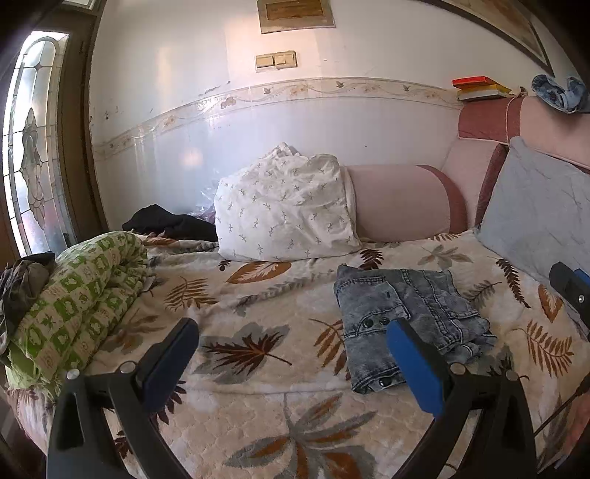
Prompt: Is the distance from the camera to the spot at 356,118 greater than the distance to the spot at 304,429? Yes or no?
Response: yes

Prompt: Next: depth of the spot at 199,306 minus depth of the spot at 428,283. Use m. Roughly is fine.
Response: 0.09 m

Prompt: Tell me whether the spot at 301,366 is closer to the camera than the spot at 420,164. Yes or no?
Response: yes

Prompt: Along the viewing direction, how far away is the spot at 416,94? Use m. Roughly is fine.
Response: 0.68 m

